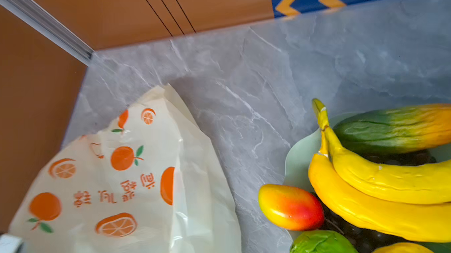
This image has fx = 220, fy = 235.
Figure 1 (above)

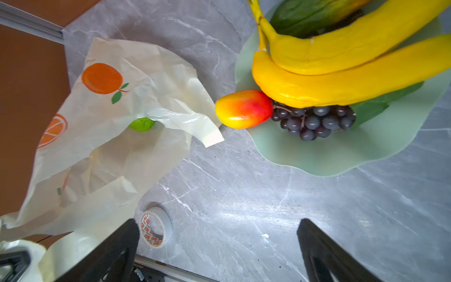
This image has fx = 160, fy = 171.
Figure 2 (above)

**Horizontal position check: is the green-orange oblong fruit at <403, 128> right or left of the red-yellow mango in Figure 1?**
right

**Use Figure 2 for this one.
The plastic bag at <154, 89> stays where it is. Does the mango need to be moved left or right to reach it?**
left

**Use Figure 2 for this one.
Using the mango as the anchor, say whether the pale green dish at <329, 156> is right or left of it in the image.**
right

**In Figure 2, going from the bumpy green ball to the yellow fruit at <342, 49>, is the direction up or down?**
up

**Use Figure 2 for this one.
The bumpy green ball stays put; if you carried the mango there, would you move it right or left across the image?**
left

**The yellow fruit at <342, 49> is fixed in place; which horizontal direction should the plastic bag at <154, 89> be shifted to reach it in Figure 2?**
right

